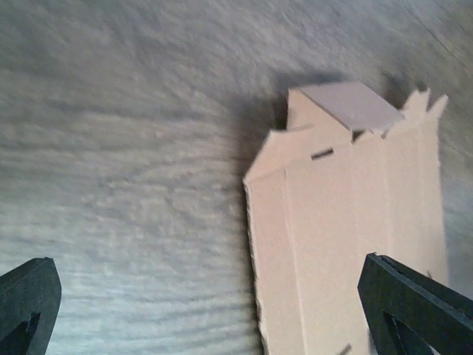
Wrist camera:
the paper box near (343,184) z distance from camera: 0.284 metres
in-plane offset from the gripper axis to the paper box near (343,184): Right: 0.117 metres, then down: 0.070 metres
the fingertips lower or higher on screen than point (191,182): Lower
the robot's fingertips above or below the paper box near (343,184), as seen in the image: Below
